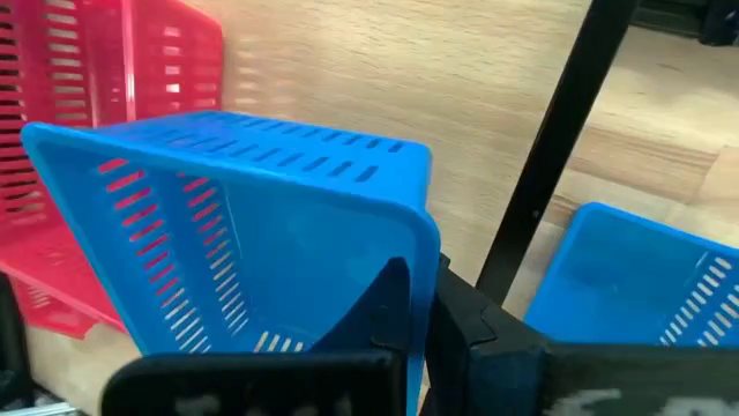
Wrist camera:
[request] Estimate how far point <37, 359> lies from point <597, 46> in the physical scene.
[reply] around 89.5 centimetres
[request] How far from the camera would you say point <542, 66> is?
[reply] around 26.3 centimetres
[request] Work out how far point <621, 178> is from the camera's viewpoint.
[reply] around 26.7 centimetres
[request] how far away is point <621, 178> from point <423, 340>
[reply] around 24.9 centimetres
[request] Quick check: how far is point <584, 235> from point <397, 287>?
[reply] around 25.1 centimetres
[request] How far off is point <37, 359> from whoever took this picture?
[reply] around 64.0 centimetres
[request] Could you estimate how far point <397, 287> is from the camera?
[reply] around 8.4 centimetres
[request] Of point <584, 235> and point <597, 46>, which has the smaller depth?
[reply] point <597, 46>
